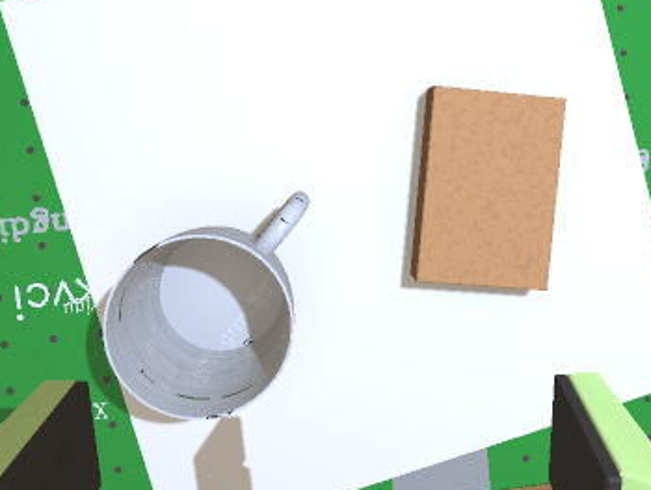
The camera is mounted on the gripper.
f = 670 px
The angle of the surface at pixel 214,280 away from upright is 90 degrees.
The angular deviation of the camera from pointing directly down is 8 degrees.
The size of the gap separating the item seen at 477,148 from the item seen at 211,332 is 6.6 centimeters.
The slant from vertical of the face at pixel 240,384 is 3 degrees.
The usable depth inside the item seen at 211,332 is 8.1 centimeters.
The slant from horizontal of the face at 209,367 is 83 degrees.
